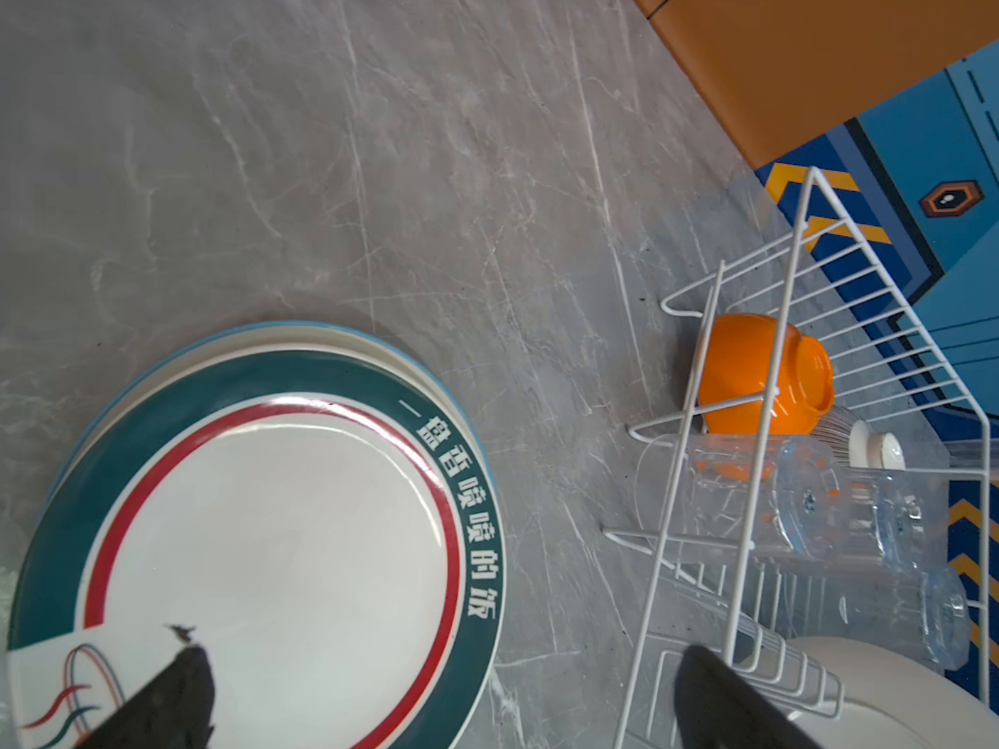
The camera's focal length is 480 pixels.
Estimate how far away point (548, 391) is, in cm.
32.8
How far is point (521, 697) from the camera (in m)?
0.29
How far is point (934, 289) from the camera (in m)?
0.58
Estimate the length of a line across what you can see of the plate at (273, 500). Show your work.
Real span ≈ 19.6 cm
Edge pixels: (19, 587), (502, 589)
Apparent span = √((502 - 19)² + (589 - 587)²) = 483 px
